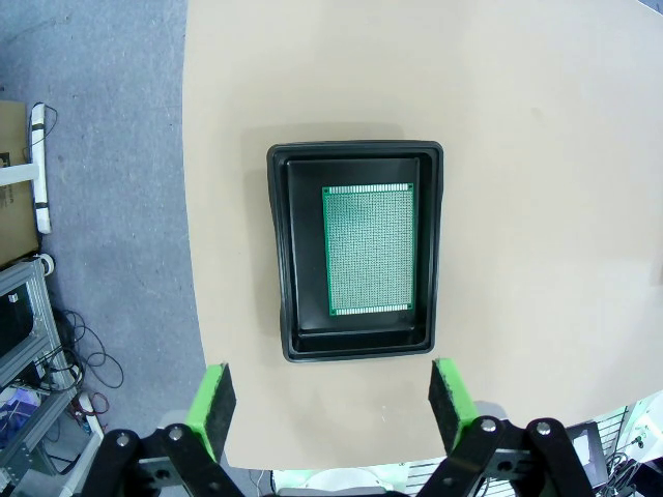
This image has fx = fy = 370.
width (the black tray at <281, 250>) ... 13.1cm
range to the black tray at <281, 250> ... 29.3cm
